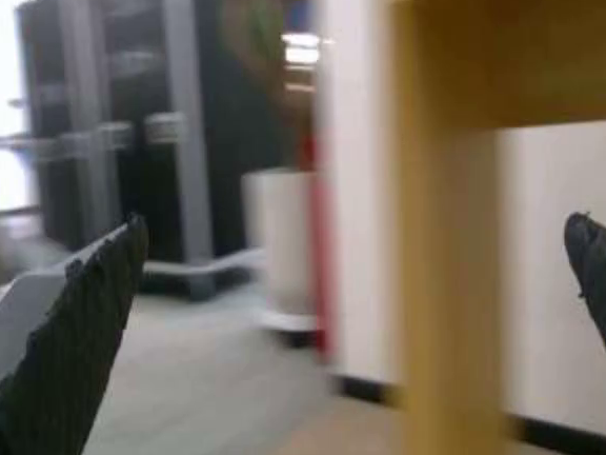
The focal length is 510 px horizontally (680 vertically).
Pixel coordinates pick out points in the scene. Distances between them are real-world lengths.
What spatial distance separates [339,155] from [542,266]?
553 millimetres

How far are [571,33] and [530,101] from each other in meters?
0.094

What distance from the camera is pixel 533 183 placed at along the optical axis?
107.9cm

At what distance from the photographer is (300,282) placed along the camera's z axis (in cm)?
181.2

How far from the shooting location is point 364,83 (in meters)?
1.297

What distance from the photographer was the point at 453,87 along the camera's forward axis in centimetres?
58.1

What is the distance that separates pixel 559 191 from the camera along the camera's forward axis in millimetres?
1048

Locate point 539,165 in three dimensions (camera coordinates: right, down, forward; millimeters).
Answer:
(500, -98, 1066)

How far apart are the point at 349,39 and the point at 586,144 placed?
1.939ft

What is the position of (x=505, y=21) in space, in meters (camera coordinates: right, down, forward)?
(0.267, -0.204, 0.666)

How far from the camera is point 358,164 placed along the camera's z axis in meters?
1.343

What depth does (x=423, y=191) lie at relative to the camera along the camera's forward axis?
535 mm

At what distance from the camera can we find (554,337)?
1.086m

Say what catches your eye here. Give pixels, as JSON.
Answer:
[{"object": "table leg", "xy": [449, 331]}]
